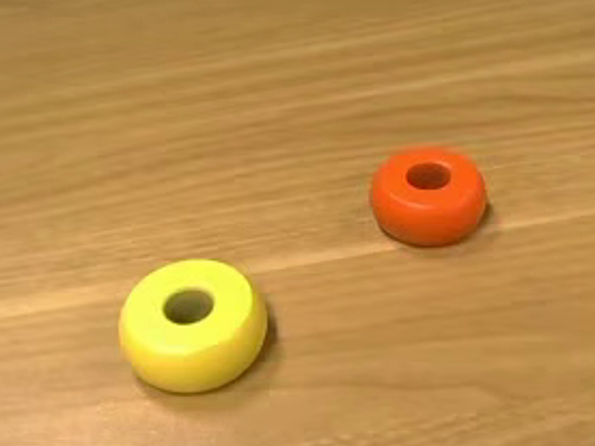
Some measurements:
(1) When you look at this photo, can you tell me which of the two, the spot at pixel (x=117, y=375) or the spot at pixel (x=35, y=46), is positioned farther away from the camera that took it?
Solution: The spot at pixel (x=35, y=46)
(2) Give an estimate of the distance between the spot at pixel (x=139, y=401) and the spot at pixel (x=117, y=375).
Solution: 14 mm
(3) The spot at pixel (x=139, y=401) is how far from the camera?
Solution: 272 mm
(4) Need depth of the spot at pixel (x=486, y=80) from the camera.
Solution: 403 mm
